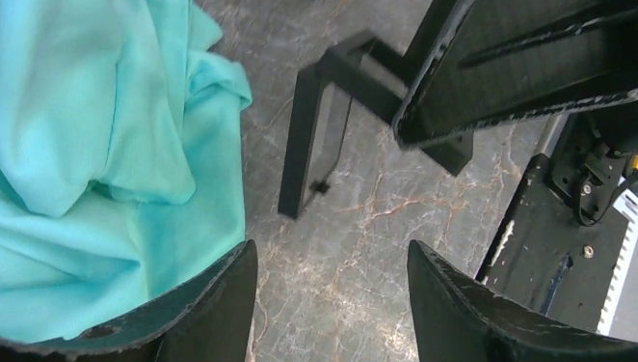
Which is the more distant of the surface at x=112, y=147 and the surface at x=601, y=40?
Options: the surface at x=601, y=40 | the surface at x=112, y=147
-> the surface at x=112, y=147
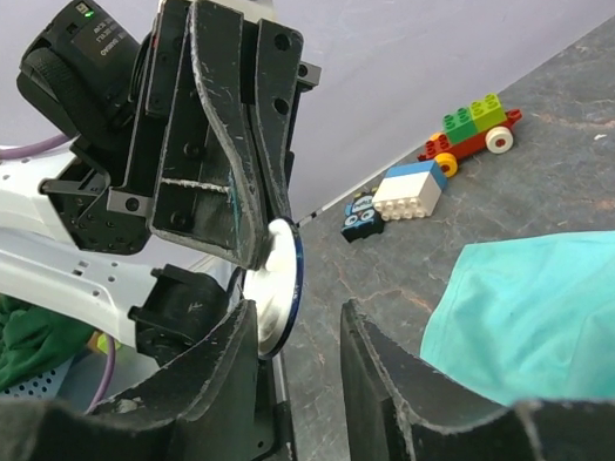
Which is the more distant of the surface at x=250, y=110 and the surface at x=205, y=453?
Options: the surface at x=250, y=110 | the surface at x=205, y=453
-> the surface at x=250, y=110
